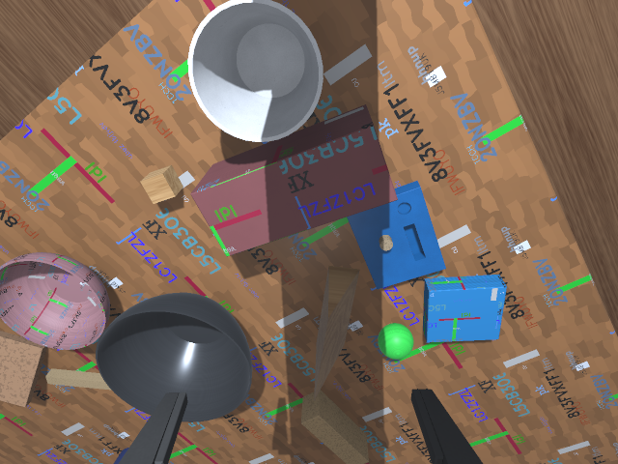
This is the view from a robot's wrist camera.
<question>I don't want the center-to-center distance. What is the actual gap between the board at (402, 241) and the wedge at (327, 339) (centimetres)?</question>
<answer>1.1</answer>
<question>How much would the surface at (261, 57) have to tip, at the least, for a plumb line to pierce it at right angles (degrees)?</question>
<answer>0</answer>
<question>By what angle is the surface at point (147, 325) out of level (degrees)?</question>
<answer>51</answer>
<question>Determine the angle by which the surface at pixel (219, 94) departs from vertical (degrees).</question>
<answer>10</answer>
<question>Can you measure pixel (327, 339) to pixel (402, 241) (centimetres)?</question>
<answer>12.1</answer>
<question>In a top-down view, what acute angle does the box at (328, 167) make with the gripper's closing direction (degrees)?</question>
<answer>22</answer>
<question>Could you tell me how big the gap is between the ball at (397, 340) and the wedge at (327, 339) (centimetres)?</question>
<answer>3.7</answer>
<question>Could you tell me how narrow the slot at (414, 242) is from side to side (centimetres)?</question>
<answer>1.1</answer>
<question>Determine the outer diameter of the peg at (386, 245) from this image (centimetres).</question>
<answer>1.3</answer>
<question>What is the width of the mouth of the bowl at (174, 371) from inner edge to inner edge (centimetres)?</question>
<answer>15.3</answer>
